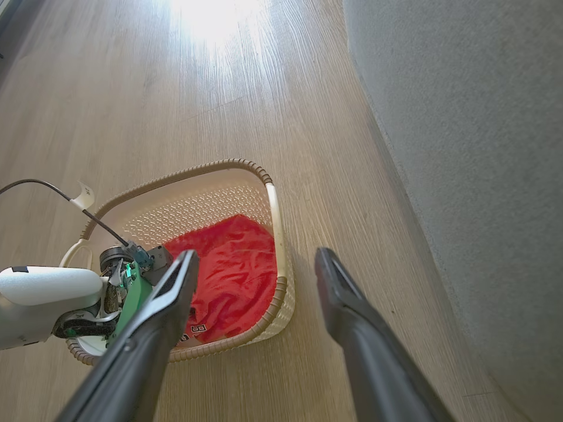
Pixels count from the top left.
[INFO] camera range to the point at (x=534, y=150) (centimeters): 15.0
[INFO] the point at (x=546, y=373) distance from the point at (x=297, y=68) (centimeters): 62.6
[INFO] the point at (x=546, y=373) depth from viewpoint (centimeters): 17.6
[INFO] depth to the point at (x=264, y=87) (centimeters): 63.6
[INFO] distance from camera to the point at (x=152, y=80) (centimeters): 77.6
